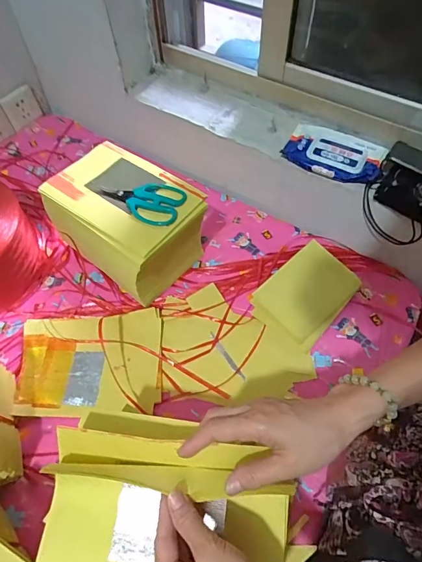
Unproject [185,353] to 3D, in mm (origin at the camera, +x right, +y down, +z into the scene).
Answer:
(-43, 121, 643)

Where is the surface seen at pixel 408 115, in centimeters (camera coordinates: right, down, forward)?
(31.5, -26.3, 61.1)

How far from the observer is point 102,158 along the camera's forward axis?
0.68 meters

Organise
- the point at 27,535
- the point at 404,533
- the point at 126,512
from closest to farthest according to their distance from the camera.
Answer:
the point at 404,533
the point at 126,512
the point at 27,535

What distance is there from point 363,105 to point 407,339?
1.305ft

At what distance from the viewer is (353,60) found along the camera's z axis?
1.03m

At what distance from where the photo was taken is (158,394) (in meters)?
0.60

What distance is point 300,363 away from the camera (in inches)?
24.54

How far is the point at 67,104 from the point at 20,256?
19.70 inches

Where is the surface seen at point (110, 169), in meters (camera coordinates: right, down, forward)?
(-0.169, -0.188, 0.646)

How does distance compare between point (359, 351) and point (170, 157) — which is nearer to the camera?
point (359, 351)

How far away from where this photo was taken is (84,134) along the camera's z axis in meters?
1.00

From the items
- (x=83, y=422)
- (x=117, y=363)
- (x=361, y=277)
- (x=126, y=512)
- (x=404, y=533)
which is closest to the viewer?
(x=404, y=533)

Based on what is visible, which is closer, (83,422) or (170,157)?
(83,422)

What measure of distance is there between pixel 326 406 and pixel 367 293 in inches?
15.52

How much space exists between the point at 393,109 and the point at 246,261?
13.62 inches

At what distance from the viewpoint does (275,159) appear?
0.70m

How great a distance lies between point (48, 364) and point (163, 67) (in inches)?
26.21

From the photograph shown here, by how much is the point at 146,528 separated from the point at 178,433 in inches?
3.61

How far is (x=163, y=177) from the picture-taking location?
0.65 metres

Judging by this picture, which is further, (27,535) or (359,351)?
(359,351)

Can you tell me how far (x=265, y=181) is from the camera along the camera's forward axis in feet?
2.47

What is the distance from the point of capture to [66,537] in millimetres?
356
